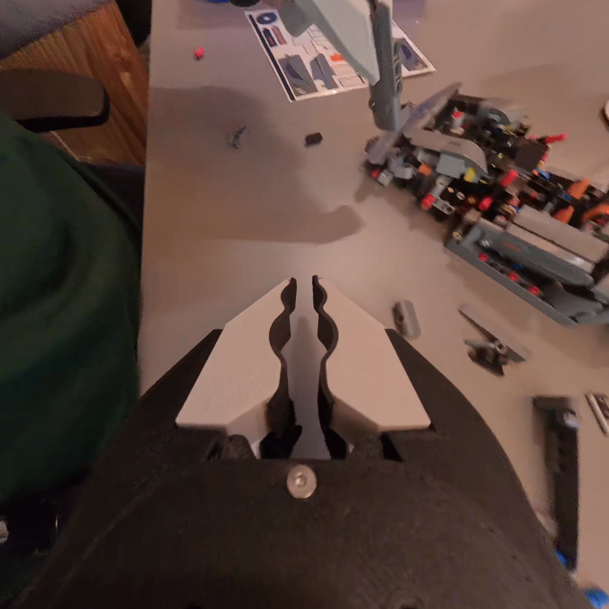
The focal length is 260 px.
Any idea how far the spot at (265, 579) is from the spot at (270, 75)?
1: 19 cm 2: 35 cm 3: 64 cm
2
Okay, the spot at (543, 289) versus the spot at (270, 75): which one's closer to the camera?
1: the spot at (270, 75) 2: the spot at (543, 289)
2
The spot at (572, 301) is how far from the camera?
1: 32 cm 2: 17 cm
2
